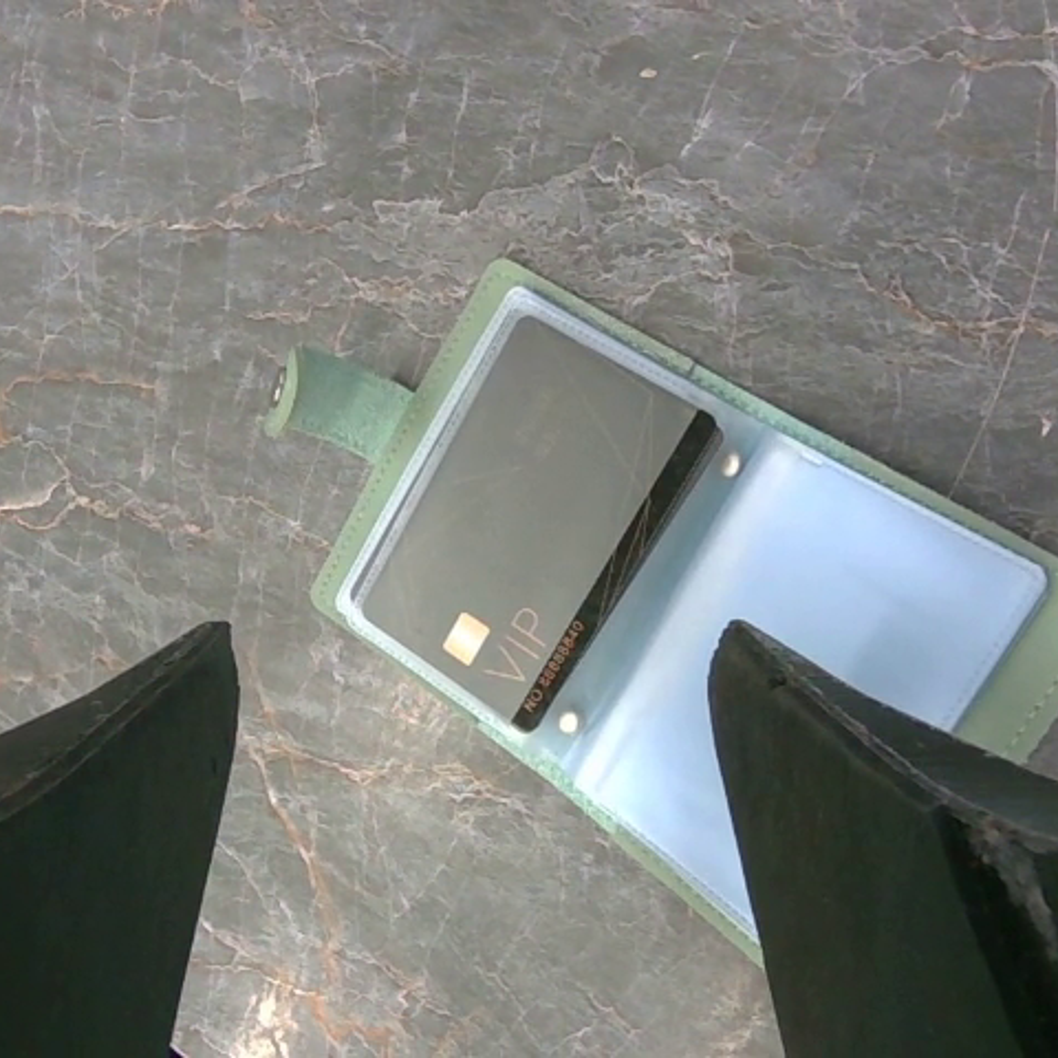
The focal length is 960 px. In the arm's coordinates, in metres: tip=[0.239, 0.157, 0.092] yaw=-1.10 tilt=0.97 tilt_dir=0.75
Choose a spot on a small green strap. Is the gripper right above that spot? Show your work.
Small green strap: pixel (340, 402)
Going straight down, the gripper lands at: (598, 612)
Error right in the image ~ -0.062 m
Error up in the image ~ 0.051 m
Image right, in the arm's axes = (cos(yaw), sin(yaw)) = (cos(-1.10), sin(-1.10)) = (0.454, -0.891)
Image up, in the arm's axes = (-sin(yaw), cos(yaw)) = (0.891, 0.454)
Move = error right * image right + error up * image up = -0.062 * (0.454, -0.891) + 0.051 * (0.891, 0.454) = (0.017, 0.078) m
Target = tip + move = (0.239, 0.157) + (0.017, 0.078) = (0.256, 0.235) m
Distance to move = sqrt(0.017**2 + 0.078**2) = 0.080 m
Lined up (within 0.02 m)? 0.080 >= 0.02, so no
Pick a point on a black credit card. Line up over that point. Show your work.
Black credit card: pixel (560, 472)
Going straight down, the gripper lands at: (598, 612)
Error right in the image ~ -0.008 m
Error up in the image ~ 0.032 m
Image right, in the arm's axes = (cos(yaw), sin(yaw)) = (cos(-1.10), sin(-1.10)) = (0.454, -0.891)
Image up, in the arm's axes = (-sin(yaw), cos(yaw)) = (0.891, 0.454)
Move = error right * image right + error up * image up = -0.008 * (0.454, -0.891) + 0.032 * (0.891, 0.454) = (0.025, 0.022) m
Target = tip + move = (0.239, 0.157) + (0.025, 0.022) = (0.264, 0.179) m
Distance to move = sqrt(0.025**2 + 0.022**2) = 0.033 m
Lined up to begin with (within 0.02 m)? 0.033 >= 0.02, so no
